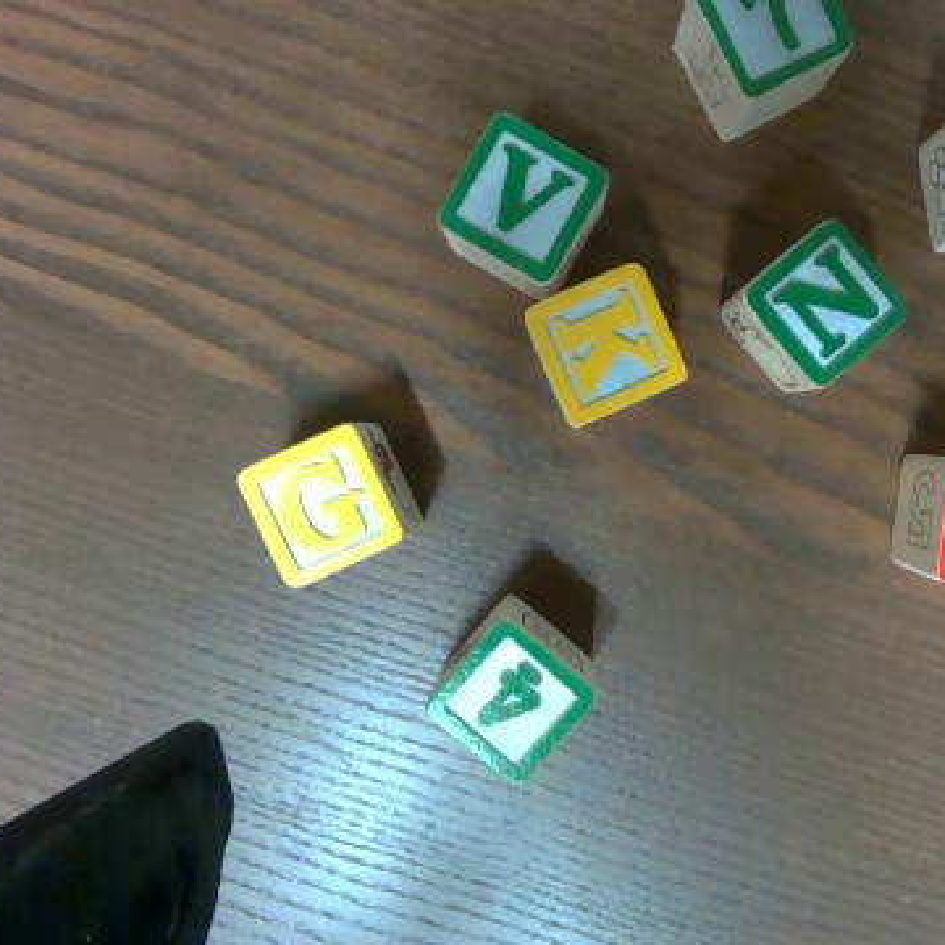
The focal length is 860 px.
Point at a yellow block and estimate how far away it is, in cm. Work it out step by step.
Pixel: (599, 329)
Edges: (579, 284), (630, 405)
Apparent size = √((630 - 579)² + (405 - 284)²) = 131 px
Actual size ≈ 3.0 cm
Depth = focal length · actual size / apparent size = 860 · 3.0 / 131 = 19.7 cm
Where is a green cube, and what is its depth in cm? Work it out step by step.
Pixel: (528, 195)
Edges: (489, 269), (559, 143)
Apparent size = √((559 - 489)² + (269 - 143)²) = 144 px
Actual size ≈ 3.3 cm
Depth = focal length · actual size / apparent size = 860 · 3.3 / 144 = 19.7 cm
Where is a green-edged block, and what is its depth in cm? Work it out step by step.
Pixel: (513, 704)
Edges: (462, 646), (565, 736)
Apparent size = √((565 - 462)² + (736 - 646)²) = 137 px
Actual size ≈ 3.2 cm
Depth = focal length · actual size / apparent size = 860 · 3.2 / 137 = 20.1 cm
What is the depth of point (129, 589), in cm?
22.5
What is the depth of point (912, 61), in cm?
22.8
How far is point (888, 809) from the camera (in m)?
0.239
